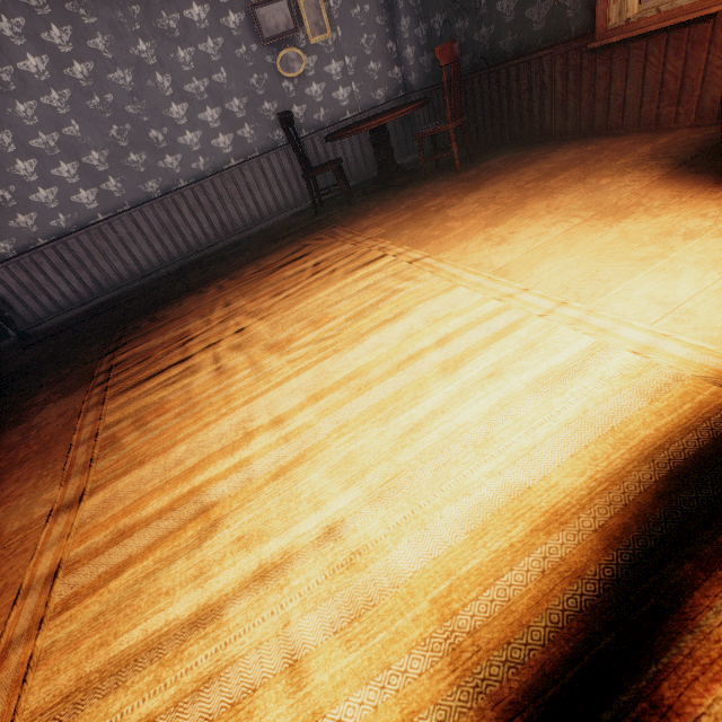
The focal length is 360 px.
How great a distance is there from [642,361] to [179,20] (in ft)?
20.6

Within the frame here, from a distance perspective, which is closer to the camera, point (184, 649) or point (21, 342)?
point (184, 649)

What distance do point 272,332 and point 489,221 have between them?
6.25ft

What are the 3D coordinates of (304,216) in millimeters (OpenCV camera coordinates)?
(-822, -2091, 5207)

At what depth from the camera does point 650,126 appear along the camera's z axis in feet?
10.9

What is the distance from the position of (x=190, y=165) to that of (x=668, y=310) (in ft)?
19.2

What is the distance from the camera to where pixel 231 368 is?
2.21 metres

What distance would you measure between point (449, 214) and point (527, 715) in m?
3.31

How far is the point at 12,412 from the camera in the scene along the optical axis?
114 inches

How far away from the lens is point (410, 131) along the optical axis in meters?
6.29

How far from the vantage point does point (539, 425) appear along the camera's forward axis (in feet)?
3.98

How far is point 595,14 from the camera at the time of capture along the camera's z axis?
3299 millimetres

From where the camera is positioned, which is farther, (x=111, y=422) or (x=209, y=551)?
(x=111, y=422)

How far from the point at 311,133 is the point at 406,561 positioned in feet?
20.6

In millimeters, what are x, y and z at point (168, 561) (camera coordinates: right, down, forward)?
(-671, 699, 1260)

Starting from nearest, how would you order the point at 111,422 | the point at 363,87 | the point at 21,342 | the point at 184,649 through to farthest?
1. the point at 184,649
2. the point at 111,422
3. the point at 21,342
4. the point at 363,87

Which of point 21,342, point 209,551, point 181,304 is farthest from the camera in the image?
point 21,342

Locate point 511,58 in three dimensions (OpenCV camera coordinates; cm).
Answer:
(174, -350, 418)

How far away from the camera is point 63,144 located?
455 cm

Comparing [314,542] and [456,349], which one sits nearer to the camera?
[314,542]

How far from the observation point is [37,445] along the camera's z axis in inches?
91.5

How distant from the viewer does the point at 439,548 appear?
101 cm

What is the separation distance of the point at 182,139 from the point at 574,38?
482 cm
